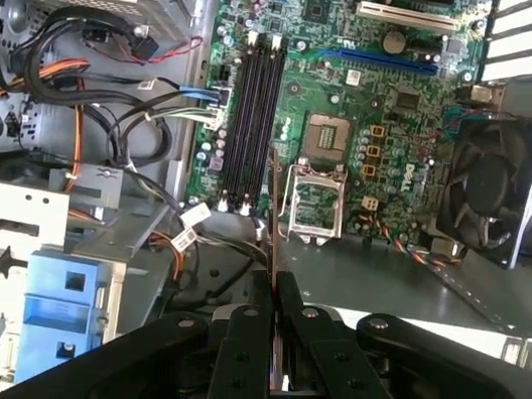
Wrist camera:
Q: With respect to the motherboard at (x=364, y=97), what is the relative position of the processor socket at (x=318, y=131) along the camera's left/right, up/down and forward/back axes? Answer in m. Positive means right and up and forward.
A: -0.042, -0.032, 0.000
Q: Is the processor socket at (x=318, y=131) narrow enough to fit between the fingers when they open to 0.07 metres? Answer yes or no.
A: Yes
